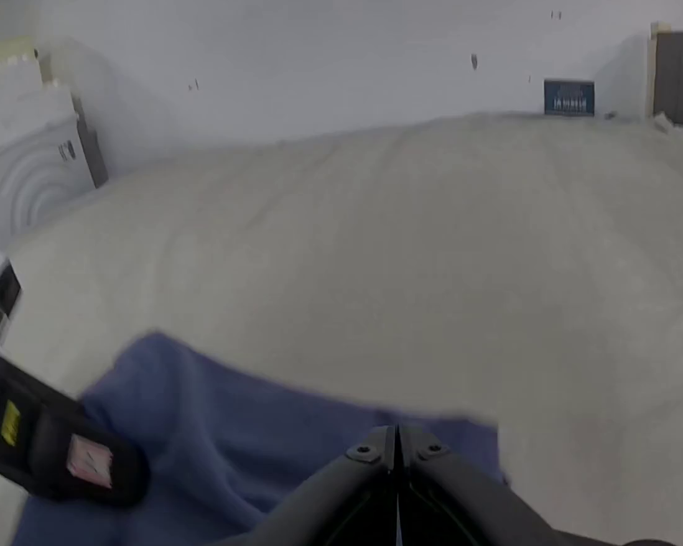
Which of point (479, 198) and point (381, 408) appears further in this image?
point (479, 198)

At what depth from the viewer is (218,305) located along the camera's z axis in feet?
1.014

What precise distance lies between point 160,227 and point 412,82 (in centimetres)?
85.5

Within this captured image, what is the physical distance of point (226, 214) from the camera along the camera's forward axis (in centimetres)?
49.9

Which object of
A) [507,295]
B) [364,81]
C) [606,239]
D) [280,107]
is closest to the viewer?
[507,295]

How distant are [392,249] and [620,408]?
0.233 meters

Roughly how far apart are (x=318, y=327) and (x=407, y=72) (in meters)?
0.993

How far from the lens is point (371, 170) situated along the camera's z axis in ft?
1.792

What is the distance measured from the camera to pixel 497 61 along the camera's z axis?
0.880 meters

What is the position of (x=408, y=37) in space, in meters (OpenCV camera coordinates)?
(0.177, -0.720, 0.909)

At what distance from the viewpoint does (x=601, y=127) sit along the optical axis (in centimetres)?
61.9

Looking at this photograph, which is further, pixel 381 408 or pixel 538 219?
pixel 538 219

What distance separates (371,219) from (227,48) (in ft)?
3.491

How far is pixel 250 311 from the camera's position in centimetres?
29.2

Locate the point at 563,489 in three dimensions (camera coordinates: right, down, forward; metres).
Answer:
(0.100, 0.104, 0.122)

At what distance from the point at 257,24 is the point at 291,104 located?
31.1 cm

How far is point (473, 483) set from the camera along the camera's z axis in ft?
0.216

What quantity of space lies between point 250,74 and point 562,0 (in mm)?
1043

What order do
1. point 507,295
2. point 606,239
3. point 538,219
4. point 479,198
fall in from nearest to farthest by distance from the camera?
point 507,295, point 606,239, point 538,219, point 479,198

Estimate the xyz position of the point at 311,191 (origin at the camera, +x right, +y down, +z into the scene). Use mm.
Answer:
(-46, -118, 510)

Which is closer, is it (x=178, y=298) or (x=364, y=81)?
(x=178, y=298)

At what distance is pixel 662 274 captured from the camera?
21.0 centimetres

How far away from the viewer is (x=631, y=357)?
164mm
